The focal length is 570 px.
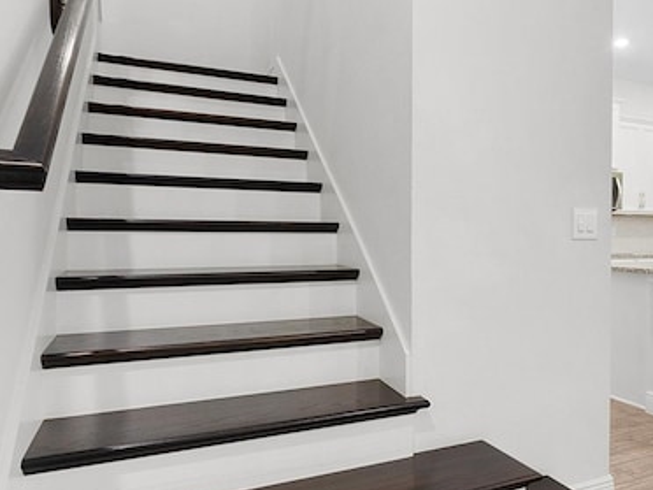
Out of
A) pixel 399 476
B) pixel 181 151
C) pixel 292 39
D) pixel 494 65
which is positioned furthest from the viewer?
pixel 292 39

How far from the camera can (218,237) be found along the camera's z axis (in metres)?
2.41

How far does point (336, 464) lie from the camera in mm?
1680

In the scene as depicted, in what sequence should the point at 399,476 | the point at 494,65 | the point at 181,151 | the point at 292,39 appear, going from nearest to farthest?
the point at 399,476 → the point at 494,65 → the point at 181,151 → the point at 292,39

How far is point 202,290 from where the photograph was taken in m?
2.11

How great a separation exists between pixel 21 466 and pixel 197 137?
6.70 ft

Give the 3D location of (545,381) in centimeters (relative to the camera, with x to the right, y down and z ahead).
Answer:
(82, 51, 204)

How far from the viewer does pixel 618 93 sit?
7.08m

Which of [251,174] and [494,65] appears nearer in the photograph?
[494,65]

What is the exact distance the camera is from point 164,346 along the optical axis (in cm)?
177

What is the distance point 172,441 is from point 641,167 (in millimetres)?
6468

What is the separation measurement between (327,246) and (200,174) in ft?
2.57

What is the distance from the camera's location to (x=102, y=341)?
72.9 inches

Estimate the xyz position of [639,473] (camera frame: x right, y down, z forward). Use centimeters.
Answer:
(152, 111, 258)

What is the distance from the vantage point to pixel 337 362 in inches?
77.7

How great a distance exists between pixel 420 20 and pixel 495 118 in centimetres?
42

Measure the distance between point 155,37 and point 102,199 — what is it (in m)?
2.84

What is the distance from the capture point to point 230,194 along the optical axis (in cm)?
268

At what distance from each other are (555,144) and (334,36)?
1235 millimetres

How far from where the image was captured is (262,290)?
218cm

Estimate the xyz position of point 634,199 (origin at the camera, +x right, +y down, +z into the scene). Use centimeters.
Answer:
(359, -54, 626)
